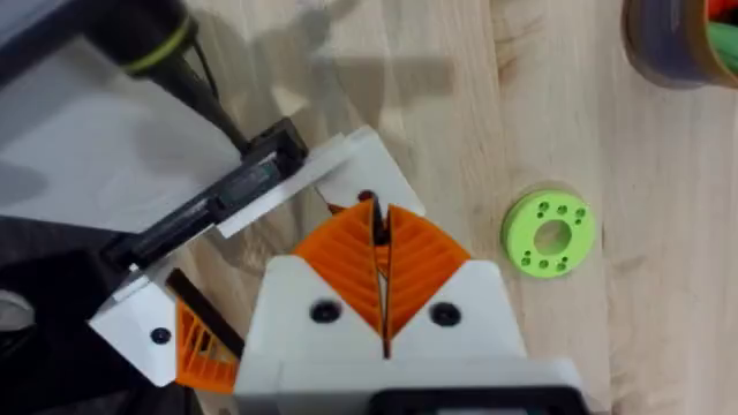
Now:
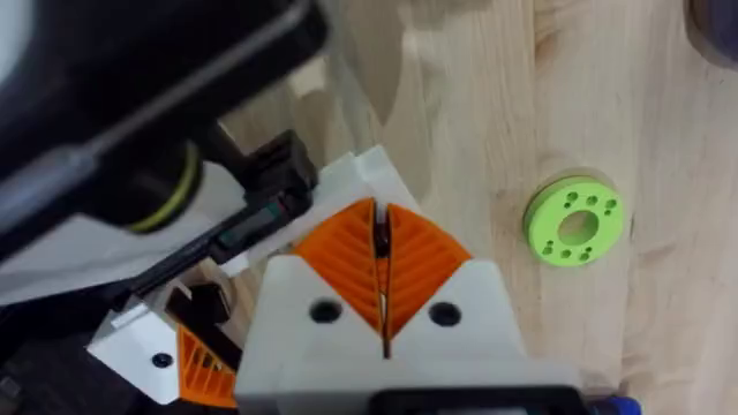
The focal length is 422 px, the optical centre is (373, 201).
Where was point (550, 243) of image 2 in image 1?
[528, 254]
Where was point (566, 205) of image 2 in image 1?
[539, 215]
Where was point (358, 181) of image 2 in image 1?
[347, 150]
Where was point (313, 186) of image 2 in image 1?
[304, 155]
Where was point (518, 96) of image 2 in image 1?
[487, 115]
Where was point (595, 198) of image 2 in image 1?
[565, 208]
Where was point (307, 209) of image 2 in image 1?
[298, 169]
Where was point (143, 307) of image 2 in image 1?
[144, 279]
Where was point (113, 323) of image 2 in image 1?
[115, 297]
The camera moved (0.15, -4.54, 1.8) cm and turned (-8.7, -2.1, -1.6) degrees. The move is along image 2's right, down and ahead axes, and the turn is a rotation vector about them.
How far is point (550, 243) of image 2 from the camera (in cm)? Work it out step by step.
In image 1: (528, 254)
Lens distortion: small
Corrected for the turn = (528, 254) rotated by (8.7, 2.1, 1.6) degrees = (544, 194)
Parallax in y = 194 - 243 = -49 px
Pixels from centre = 194 - 201 = -7 px
Depth = (focal length * move down - pixels from centre * move ahead) / parallax = (422 * (-4.54) - (-7) * 1.8) / (-49) = (-1915.88 - (-12.6)) / (-49) = -1903.28 / (-49) = 38.8 cm
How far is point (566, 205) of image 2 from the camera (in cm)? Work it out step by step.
In image 1: (539, 215)
Lens distortion: small
Corrected for the turn = (539, 215) rotated by (8.7, 2.1, 1.6) degrees = (559, 155)
Parallax in y = 155 - 205 = -50 px
Pixels from centre = 155 - 201 = -46 px
Depth = (focal length * move down - pixels from centre * move ahead) / parallax = (422 * (-4.54) - (-46) * 1.8) / (-50) = (-1915.88 - (-82.8)) / (-50) = -1833.08 / (-50) = 36.7 cm
